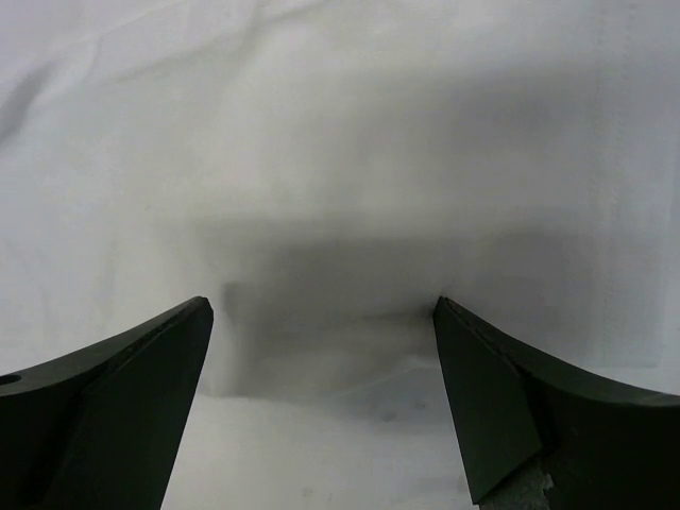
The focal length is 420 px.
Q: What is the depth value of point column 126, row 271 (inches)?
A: The estimated depth of point column 126, row 271 from the camera is 6.5 inches.
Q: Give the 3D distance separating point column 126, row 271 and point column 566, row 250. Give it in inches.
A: Taking depth into account, point column 126, row 271 and point column 566, row 250 are 6.3 inches apart.
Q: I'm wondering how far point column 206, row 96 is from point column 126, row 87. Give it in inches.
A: distance from point column 126, row 87 to point column 206, row 96 is roughly 1.1 inches
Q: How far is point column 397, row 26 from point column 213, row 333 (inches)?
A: distance from point column 397, row 26 to point column 213, row 333 is roughly 5.1 inches
